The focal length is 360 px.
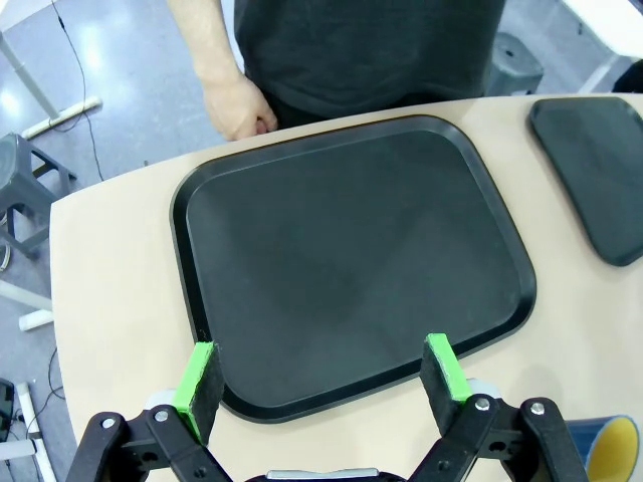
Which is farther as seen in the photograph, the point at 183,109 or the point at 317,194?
the point at 183,109

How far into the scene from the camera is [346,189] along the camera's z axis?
1.220 feet

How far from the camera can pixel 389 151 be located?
1.286 ft

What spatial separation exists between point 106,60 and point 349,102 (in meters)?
1.81

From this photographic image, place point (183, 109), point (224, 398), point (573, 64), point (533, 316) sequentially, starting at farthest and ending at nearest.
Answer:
point (573, 64) > point (183, 109) > point (533, 316) > point (224, 398)

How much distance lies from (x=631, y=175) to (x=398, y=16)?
443 mm

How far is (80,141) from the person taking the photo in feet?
4.51

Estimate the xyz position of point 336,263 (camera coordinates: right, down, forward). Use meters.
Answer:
(0.014, 0.015, 0.345)

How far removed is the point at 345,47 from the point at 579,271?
1.266ft

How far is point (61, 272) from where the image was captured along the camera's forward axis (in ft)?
1.07

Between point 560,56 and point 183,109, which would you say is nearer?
point 183,109

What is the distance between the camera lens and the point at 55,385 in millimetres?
1044

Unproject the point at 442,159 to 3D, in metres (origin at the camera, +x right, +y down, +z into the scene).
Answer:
(0.139, -0.101, 0.394)

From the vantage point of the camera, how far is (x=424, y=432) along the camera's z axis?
0.30 m

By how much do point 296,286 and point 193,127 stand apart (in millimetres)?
1314

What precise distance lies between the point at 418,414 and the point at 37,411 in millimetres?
1460

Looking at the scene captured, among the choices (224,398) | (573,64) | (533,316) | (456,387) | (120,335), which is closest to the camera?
(456,387)

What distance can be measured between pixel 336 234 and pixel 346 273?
0.04 metres

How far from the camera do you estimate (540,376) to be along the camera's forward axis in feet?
1.05

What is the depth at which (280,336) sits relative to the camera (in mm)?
319

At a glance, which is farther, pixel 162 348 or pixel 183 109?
pixel 183 109

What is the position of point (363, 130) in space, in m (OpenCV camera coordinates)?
(0.047, -0.131, 0.390)

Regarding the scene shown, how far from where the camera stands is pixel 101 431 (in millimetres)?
79
